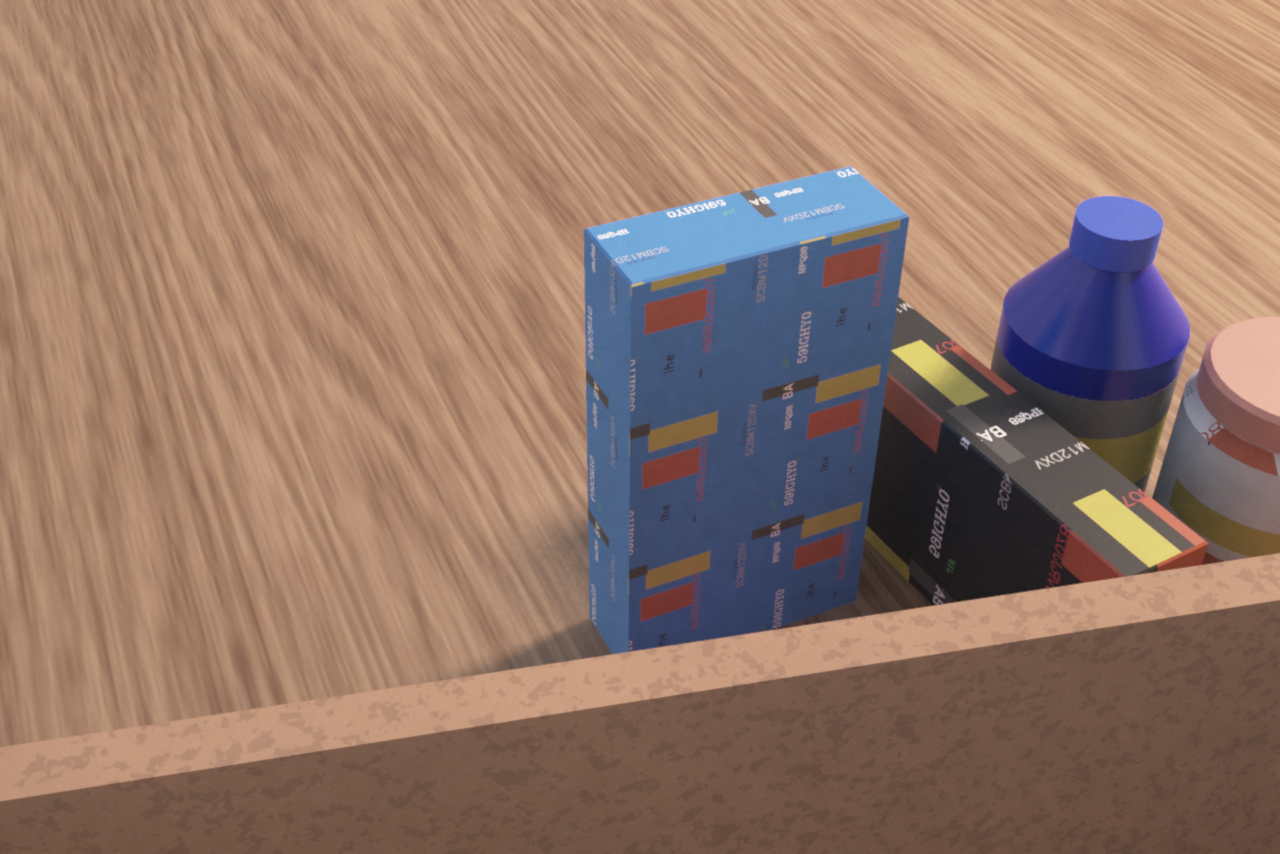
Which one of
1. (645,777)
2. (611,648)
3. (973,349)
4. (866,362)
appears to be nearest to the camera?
(645,777)

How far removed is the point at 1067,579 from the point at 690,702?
0.22 m

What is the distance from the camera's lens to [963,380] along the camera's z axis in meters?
0.55

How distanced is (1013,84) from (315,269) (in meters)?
0.44

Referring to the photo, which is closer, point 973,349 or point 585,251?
point 585,251

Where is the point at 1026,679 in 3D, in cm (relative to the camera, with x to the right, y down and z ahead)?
(8.6, 5.6, 34.0)

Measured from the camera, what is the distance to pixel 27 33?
96.1 centimetres

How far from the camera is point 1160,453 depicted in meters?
0.65

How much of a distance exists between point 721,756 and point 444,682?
6.3 cm

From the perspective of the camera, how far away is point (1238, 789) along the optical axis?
1.269 ft

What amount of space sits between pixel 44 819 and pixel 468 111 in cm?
64.0

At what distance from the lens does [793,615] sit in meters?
0.56

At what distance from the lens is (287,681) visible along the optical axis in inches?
21.40

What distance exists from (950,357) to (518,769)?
29.4 cm

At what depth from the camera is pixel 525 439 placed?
65.1 cm

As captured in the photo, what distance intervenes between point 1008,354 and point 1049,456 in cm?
5.6

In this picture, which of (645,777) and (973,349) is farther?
(973,349)

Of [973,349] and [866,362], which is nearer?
[866,362]

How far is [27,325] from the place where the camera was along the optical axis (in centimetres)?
71.3

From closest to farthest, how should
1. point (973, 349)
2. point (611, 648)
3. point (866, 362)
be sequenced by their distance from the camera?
point (866, 362) < point (611, 648) < point (973, 349)

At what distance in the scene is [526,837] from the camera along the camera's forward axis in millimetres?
337

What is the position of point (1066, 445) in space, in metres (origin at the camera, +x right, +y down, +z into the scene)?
(0.146, 0.006, 0.522)

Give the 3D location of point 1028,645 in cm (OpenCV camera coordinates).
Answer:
(8.5, 4.8, 33.3)
